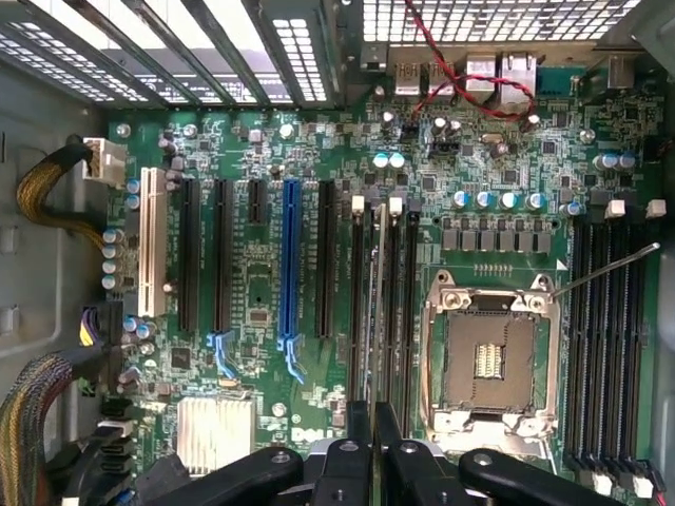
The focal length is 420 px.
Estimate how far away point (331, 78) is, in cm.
20.2
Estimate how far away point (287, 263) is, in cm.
23.7
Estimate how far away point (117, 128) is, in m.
0.250
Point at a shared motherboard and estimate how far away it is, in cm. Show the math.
Location: (308, 263)
Edge pixels: (105, 263), (655, 288)
Span in the image = sqrt((655 - 105)^2 + (288 - 263)^2) = 551 px
Real span ≈ 31.8 cm
Distance from the camera = focal length * real span / span in the image = 420 * 31.8 / 551 = 24.2 cm
